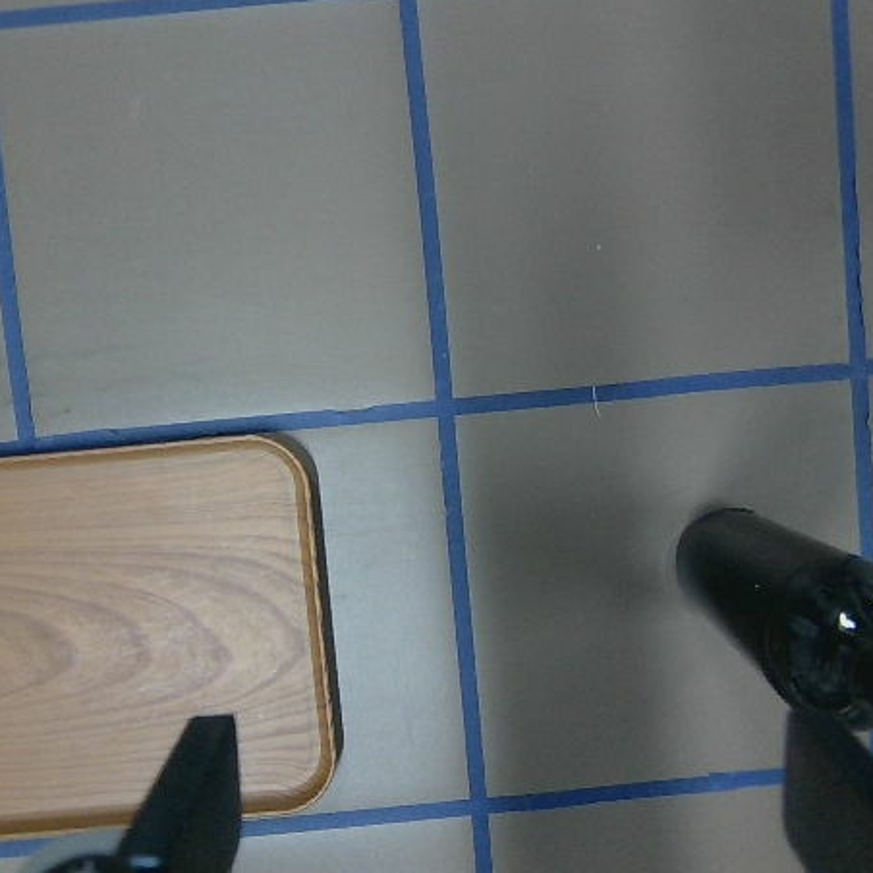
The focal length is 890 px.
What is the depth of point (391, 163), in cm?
50.9
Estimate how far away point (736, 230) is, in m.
0.51
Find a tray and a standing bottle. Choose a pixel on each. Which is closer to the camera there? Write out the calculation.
Tray: pixel (66, 630), depth ≈ 52.1 cm
Standing bottle: pixel (846, 630), depth ≈ 35.4 cm
Comparison: 35.4 < 52.1
Closer: standing bottle
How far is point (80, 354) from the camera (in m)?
0.51
